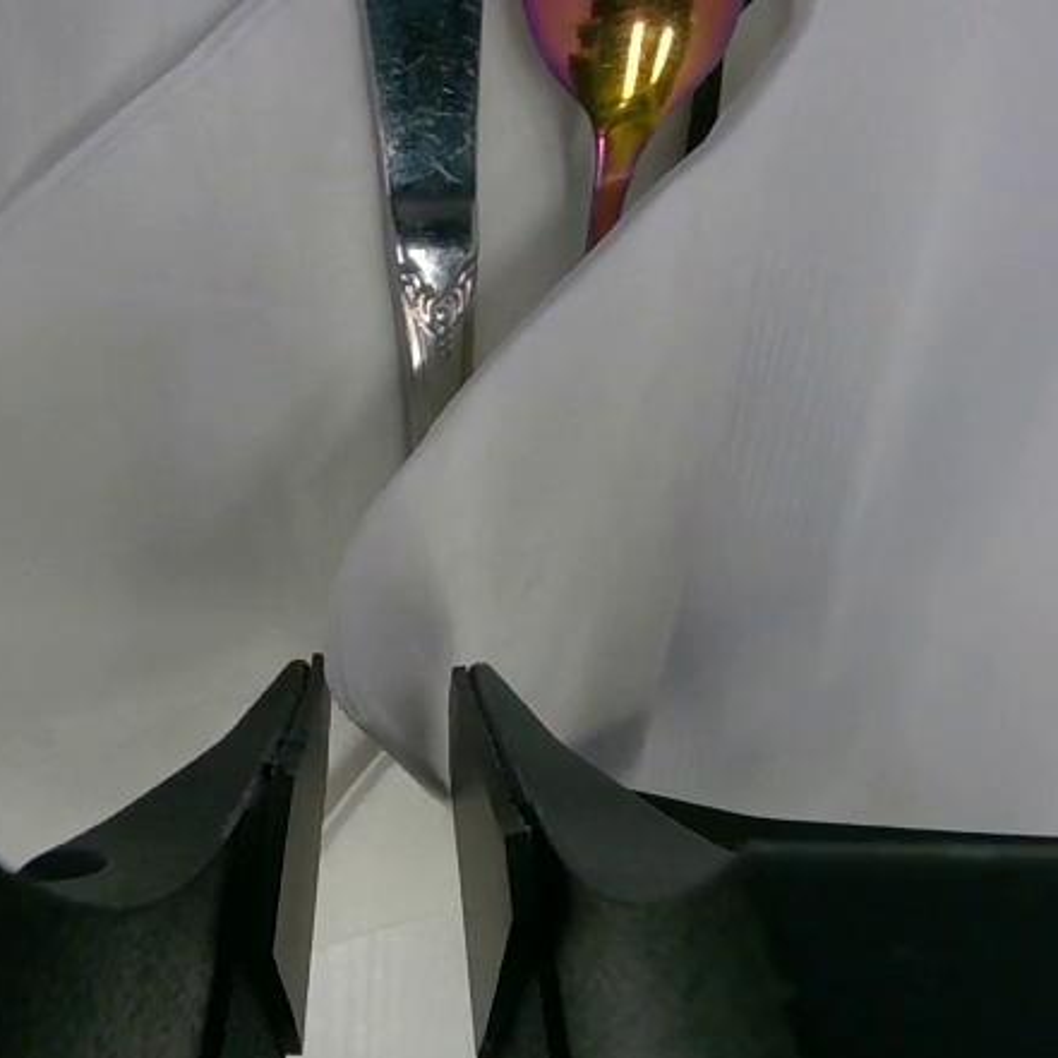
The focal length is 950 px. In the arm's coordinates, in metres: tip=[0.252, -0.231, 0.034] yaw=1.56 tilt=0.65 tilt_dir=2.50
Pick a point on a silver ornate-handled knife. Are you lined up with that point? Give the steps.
Silver ornate-handled knife: at (423, 41)
Going straight down, the gripper lands at: (353, 659)
Offset right in the image ≈ 0.012 m
Offset up in the image ≈ 0.094 m
Image right, in the arm's axes = (cos(yaw), sin(yaw)) = (cos(1.56), sin(1.56)) = (0.011, 1.000)
Image up, in the arm's axes = (-sin(yaw), cos(yaw)) = (-1.000, 0.011)
Move = offset right × image right + offset up × image up = 0.012 × (0.011, 1.000) + 0.094 × (-1.000, 0.011) = (-0.094, 0.013) m
New position = tip + move = (0.252, -0.231) + (-0.094, 0.013) = (0.158, -0.218) m
Distance to move = √((-0.094)² + 0.013²) = 0.095 m
Lined up (within 0.02 m)? 0.095 ≥ 0.02, so no
